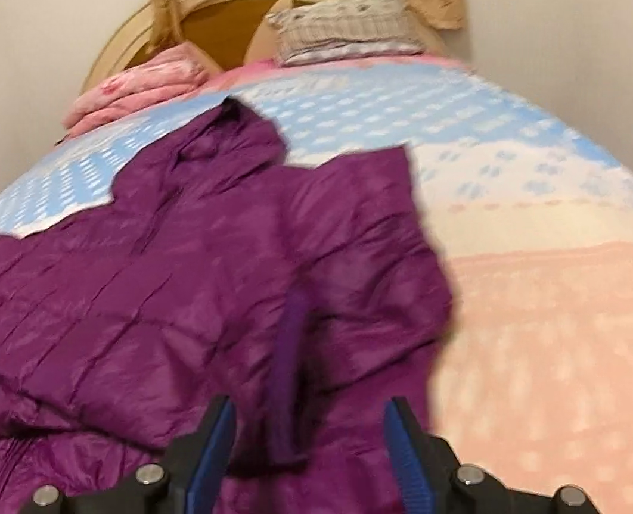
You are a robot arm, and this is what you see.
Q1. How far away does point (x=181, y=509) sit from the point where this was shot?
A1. About 6 centimeters

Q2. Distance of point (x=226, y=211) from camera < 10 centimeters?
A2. No

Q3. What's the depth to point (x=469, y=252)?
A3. About 24 centimeters

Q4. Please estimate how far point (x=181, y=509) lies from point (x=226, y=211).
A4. About 27 centimeters

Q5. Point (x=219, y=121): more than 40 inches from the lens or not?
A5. No

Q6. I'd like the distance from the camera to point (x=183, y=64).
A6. About 123 centimeters

